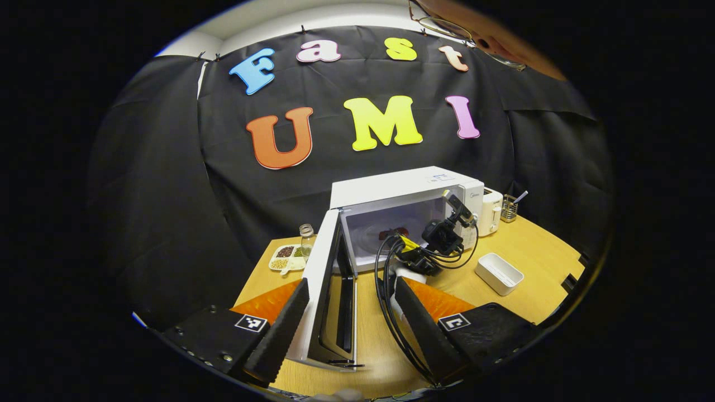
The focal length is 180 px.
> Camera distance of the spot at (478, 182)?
382 millimetres.
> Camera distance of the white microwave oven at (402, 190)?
411 millimetres.
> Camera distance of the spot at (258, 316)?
74 millimetres.
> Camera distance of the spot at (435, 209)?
468 millimetres.
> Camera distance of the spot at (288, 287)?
122 millimetres.
